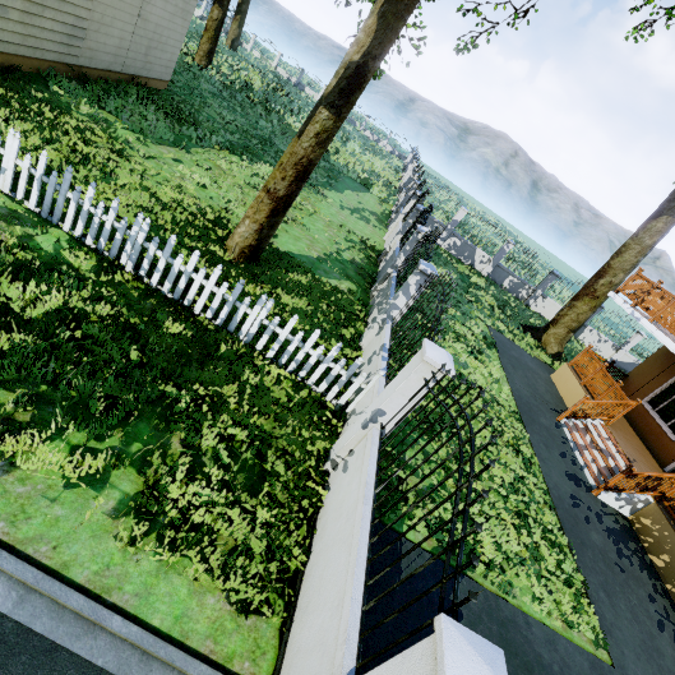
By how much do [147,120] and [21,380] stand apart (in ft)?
33.0

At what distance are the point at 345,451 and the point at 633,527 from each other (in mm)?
9143

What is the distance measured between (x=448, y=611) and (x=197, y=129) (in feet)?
49.7

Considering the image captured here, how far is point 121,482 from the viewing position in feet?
14.6

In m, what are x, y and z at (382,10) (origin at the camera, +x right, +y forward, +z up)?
(0.72, 6.30, 5.30)

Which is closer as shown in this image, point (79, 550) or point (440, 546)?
point (79, 550)

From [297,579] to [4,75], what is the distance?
12.1m

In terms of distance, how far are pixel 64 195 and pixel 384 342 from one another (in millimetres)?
5792

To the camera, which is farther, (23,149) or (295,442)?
(23,149)

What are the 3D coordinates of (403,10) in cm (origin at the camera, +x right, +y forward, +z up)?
(106, 628, 528)

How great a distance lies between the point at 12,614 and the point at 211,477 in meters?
2.13

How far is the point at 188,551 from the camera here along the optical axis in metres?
4.30

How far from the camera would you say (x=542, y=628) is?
6.43 meters

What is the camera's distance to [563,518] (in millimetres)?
9070

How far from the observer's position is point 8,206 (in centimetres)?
604

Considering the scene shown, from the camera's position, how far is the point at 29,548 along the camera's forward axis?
11.9 ft

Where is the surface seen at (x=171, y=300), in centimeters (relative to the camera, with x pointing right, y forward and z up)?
(-271, 654, 62)

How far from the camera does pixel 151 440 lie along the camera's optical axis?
4978 mm

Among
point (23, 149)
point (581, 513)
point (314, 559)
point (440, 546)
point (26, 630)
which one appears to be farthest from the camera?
point (581, 513)

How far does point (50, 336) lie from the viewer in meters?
5.08

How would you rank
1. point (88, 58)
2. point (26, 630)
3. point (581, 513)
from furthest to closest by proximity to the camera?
point (88, 58) > point (581, 513) > point (26, 630)

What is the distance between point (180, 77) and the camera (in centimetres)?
1843

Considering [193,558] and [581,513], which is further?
[581,513]
